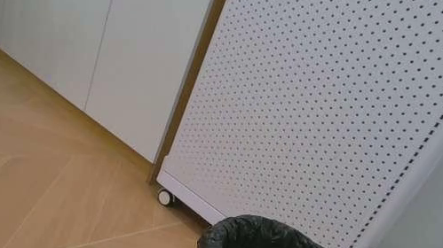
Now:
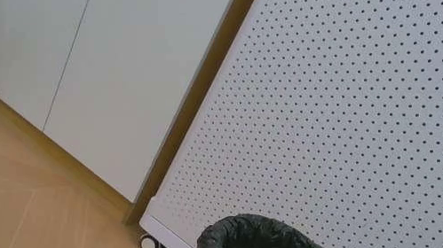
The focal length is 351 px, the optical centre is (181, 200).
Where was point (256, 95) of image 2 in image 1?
[241, 53]
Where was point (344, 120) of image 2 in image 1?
[314, 64]
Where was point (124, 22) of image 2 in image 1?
[140, 9]
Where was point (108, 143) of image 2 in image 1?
[132, 115]
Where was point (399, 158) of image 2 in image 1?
[361, 92]
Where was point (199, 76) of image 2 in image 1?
[199, 46]
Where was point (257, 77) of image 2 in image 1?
[241, 38]
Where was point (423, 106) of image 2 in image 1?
[380, 41]
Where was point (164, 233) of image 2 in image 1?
[175, 185]
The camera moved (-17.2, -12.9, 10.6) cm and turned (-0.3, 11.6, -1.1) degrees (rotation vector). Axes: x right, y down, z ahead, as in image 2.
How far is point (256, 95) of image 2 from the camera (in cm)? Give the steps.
Match in image 1: (241, 53)
Lens distortion: small
Without the rotation = (241, 53) rotated by (0.3, -11.6, 1.1) degrees = (172, 53)
Shift in x = 172 - 256 = -84 px
Pixels from centre = 172 - 181 = -9 px
Depth = (focal length * move right - pixels from centre * move ahead) / shift = (351 * (-17.2) - (-9) * 10.6) / (-84) = (-6037.2 - (-95.4)) / (-84) = -5941.8 / (-84) = 70.7 cm
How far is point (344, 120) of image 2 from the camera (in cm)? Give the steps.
Match in image 1: (314, 64)
Lens distortion: small
Without the rotation = (314, 64) rotated by (0.3, -11.6, 1.1) degrees = (240, 71)
Shift in x = 240 - 344 = -104 px
Pixels from centre = 240 - 181 = 59 px
Depth = (focal length * move right - pixels from centre * move ahead) / shift = (351 * (-17.2) - 59 * 10.6) / (-104) = (-6037.2 - 625.4) / (-104) = -6662.6 / (-104) = 64.1 cm
